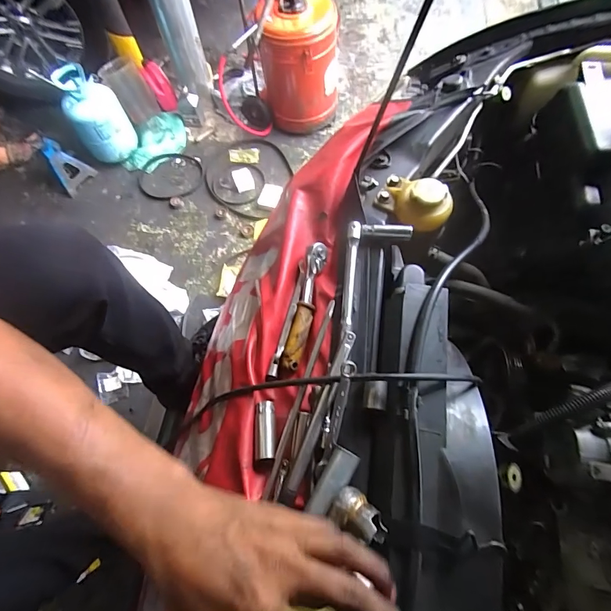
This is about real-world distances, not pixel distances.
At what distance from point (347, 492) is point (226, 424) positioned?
161 millimetres

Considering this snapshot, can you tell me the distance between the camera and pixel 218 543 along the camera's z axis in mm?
236

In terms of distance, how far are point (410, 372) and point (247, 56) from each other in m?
2.069

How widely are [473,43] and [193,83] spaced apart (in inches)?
63.24

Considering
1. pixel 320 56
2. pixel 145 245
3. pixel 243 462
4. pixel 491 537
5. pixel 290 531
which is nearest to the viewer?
pixel 290 531

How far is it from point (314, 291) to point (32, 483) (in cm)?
152.0

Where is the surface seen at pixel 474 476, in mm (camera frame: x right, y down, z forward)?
(166, 168, 368)

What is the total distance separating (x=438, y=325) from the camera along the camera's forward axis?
422 mm

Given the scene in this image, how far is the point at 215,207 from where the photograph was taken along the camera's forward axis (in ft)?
5.806

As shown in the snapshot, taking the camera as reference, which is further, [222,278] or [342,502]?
[222,278]

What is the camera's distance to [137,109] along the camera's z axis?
1.956 meters

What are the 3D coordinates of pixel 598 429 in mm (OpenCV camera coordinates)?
(324, 137, 414)

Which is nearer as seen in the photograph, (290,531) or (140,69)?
(290,531)

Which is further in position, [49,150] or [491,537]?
[49,150]

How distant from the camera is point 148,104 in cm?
195.0

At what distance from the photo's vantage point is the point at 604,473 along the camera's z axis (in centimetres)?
36.1

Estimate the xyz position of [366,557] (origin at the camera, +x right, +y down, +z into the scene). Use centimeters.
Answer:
(4.0, 16.4, 24.4)

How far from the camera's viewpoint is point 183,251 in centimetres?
169.6

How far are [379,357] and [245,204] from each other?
1.478 m

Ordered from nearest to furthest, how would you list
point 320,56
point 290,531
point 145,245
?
point 290,531, point 320,56, point 145,245

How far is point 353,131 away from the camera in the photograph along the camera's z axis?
58.7cm

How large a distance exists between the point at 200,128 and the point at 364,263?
1779 mm

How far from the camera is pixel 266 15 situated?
148.0 centimetres
